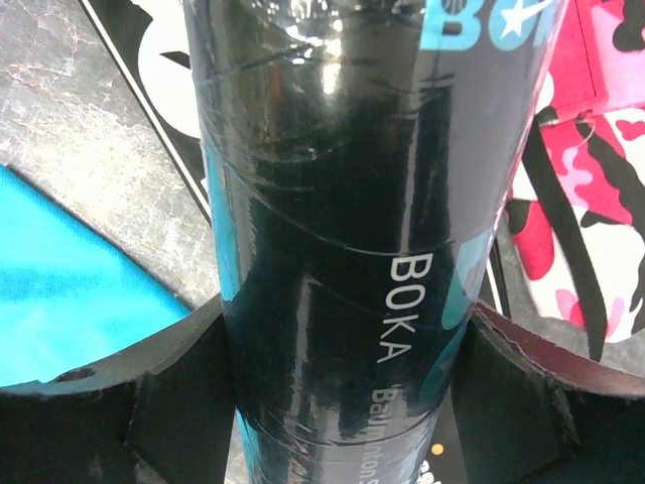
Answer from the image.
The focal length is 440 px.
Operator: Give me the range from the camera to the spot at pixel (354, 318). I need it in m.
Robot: About 0.080 m.
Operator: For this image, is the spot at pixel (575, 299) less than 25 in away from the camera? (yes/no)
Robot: Yes
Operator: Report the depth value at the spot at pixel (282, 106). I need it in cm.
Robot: Maybe 6.1 cm.
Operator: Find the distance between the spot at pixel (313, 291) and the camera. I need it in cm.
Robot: Estimated at 7.8 cm.
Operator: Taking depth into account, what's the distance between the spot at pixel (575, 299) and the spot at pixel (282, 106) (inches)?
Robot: Straight line: 11.7 in.
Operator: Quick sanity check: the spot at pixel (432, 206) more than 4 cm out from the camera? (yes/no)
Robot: Yes
